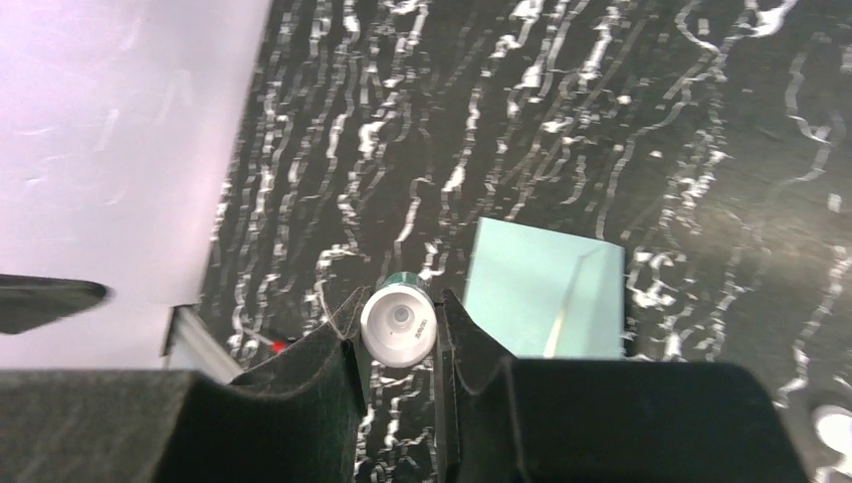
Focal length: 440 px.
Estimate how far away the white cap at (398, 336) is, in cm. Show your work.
Physical span ≈ 2.2 cm
Opposite edges: (398, 284), (398, 366)
Span in pixels = 366 - 284 = 82 px
Depth = focal length × physical span / span in pixels = 440 × 2.2 / 82 = 11.8 cm
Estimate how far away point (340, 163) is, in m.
0.501
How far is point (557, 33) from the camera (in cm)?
35.5
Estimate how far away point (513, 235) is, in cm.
37.1
